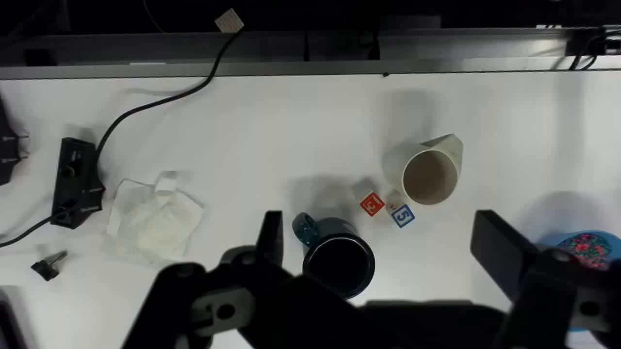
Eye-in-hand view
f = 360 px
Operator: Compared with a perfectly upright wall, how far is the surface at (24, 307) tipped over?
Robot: 90 deg
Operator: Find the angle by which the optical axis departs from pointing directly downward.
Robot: 12 deg
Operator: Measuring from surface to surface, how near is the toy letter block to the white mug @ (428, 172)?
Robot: 2.9cm
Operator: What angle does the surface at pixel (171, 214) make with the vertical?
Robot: 87 deg
